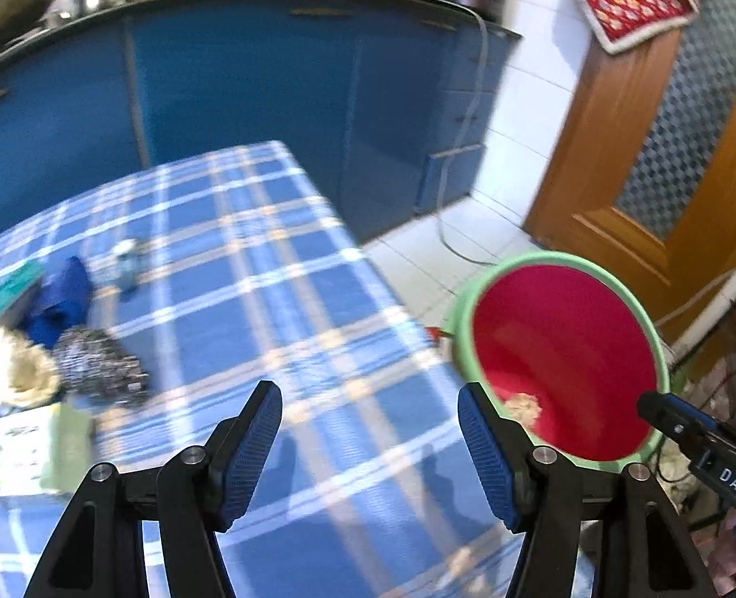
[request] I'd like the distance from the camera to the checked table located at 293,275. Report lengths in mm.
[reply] approx. 250 mm
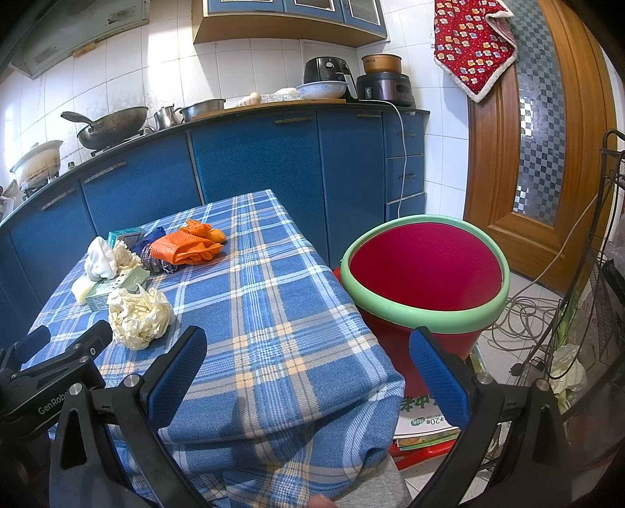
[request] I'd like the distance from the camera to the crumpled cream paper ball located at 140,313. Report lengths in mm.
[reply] approx. 171 mm
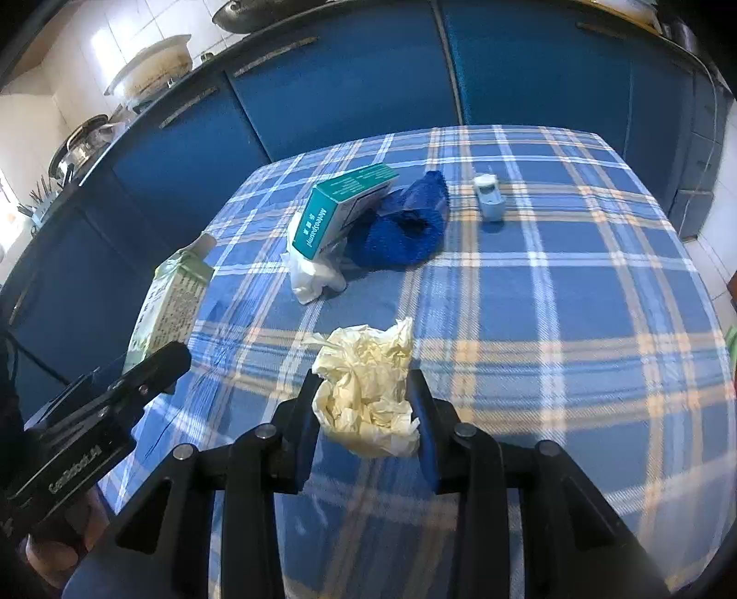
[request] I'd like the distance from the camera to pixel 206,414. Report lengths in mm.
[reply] approx. 170 mm
